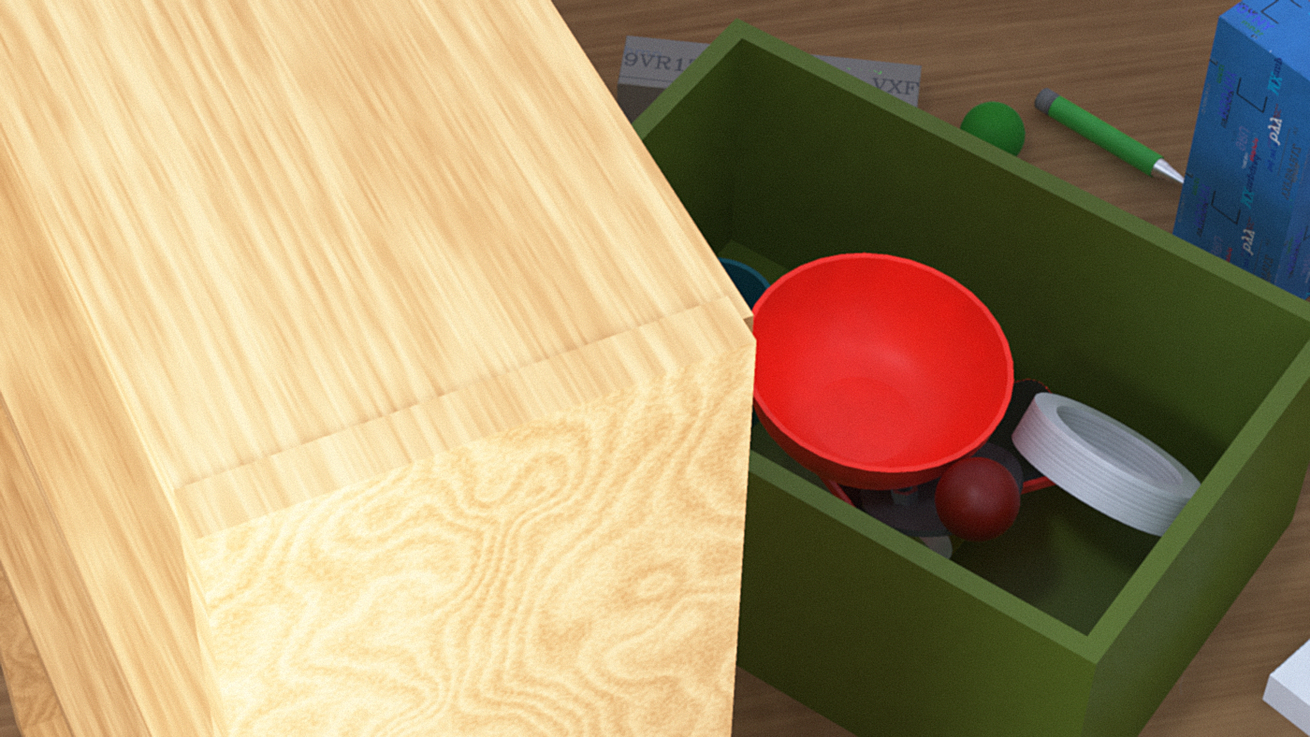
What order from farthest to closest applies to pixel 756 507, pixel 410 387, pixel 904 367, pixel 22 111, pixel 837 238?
pixel 837 238, pixel 904 367, pixel 756 507, pixel 22 111, pixel 410 387

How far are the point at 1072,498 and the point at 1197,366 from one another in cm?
11.1

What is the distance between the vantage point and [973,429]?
5.364ft

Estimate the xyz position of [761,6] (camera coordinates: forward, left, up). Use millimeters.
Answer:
(1994, -68, 231)

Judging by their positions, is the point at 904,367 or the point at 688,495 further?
the point at 904,367

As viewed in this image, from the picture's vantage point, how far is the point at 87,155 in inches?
33.88

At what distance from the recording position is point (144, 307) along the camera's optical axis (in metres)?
0.826

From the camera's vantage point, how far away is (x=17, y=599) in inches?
54.00

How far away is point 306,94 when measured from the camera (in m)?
0.877

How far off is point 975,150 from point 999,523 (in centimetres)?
22.6

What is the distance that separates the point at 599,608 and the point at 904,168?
0.873 meters

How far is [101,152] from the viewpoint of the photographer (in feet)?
2.826

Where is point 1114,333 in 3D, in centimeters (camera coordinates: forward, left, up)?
(170.7, -25.0, 1.9)

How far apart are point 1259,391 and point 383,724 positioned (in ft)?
2.919

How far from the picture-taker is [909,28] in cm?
198.3

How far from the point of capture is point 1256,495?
1613mm

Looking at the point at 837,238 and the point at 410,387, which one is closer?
the point at 410,387
